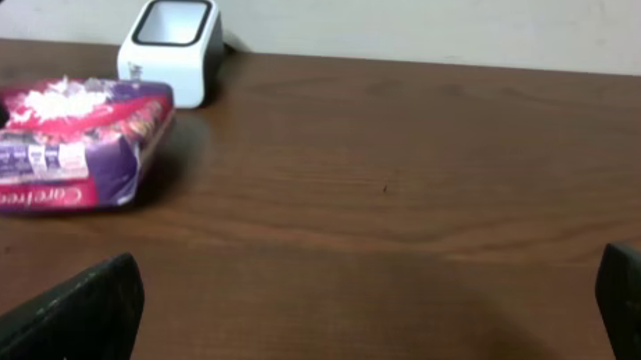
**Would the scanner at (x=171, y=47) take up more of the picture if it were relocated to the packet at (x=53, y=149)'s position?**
Yes

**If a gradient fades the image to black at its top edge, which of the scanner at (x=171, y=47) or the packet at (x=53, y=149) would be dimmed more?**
The scanner

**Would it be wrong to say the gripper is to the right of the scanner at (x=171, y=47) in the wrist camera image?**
No

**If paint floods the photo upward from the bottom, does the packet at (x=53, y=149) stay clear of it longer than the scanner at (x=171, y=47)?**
No

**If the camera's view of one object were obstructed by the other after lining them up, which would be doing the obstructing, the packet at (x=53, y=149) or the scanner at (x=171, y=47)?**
The packet

